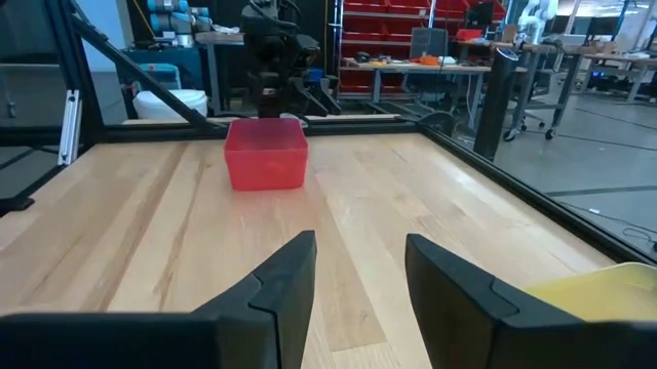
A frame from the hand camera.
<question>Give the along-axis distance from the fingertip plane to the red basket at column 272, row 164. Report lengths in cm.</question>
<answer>38</answer>
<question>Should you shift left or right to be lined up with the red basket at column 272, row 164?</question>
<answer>left</answer>
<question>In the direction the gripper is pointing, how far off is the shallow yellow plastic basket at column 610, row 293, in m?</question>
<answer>0.13</answer>
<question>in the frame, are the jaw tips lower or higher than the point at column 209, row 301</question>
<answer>higher</answer>
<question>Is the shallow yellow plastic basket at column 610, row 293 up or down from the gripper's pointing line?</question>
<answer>down</answer>
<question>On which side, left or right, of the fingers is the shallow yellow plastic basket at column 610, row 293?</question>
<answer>right</answer>
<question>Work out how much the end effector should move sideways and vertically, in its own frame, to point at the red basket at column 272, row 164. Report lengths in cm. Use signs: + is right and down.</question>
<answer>[-10, 9]</answer>
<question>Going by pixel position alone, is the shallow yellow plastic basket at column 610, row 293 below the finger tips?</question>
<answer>yes</answer>
